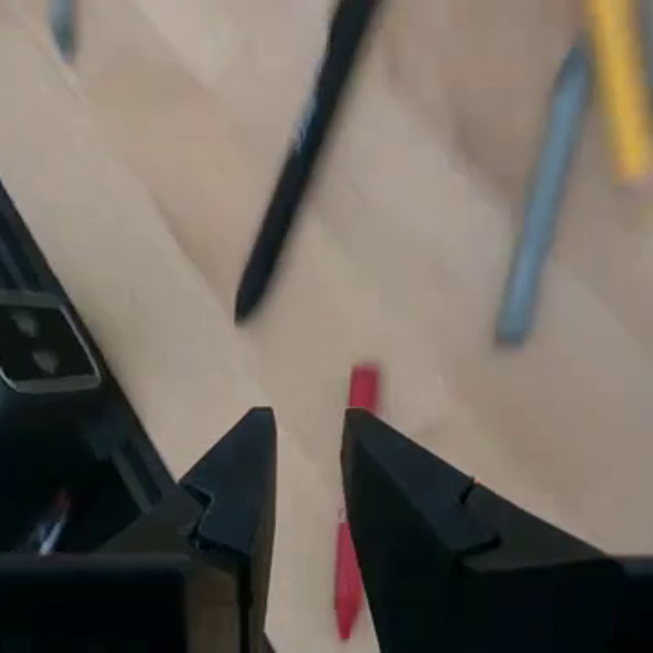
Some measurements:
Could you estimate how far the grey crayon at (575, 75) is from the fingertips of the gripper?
0.130 m
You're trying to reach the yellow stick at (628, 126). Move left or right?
Right
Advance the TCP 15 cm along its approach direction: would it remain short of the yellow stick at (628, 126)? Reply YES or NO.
NO
